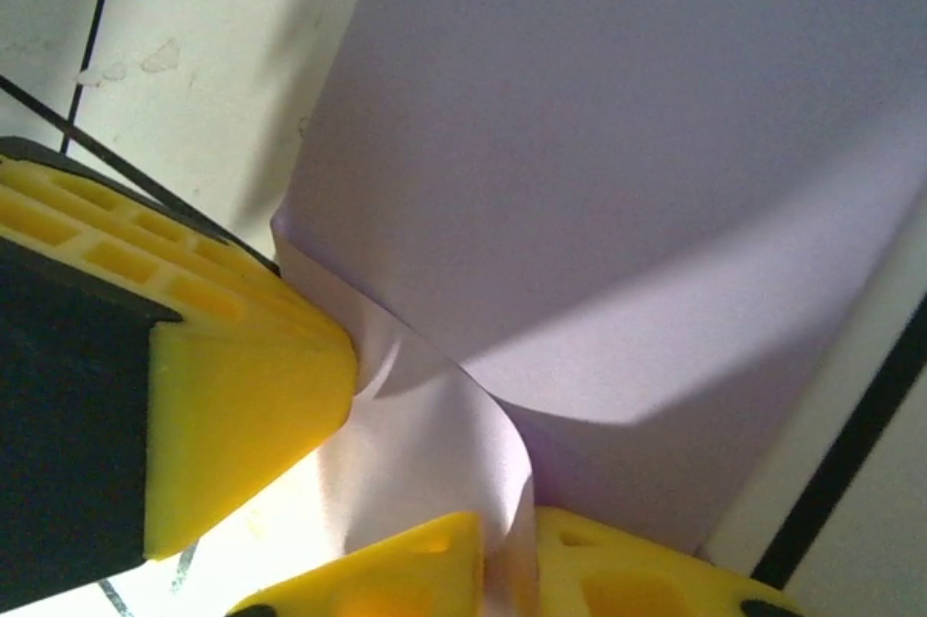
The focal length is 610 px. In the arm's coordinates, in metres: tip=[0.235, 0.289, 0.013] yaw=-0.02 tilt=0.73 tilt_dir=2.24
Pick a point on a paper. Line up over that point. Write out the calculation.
Paper: pixel (644, 175)
Spot straight below the gripper: (503, 542)
Gap right in the picture ≈ 0.023 m
Gap up in the picture ≈ 0.053 m
Picture right, in the arm's axes = (cos(yaw), sin(yaw)) = (cos(-0.02), sin(-0.02)) = (1.000, -0.020)
Picture up, in the arm's axes = (-sin(yaw), cos(yaw)) = (0.020, 1.000)
Move = gap right × picture right + gap up × picture up = 0.023 × (1.000, -0.020) + 0.053 × (0.020, 1.000) = (0.024, 0.053) m
New position = tip + move = (0.235, 0.289) + (0.024, 0.053) = (0.259, 0.342) m
Distance to move = √(0.024² + 0.053²) = 0.058 m
Lined up to begin with (within 0.02 m)? 0.058 ≥ 0.02, so no
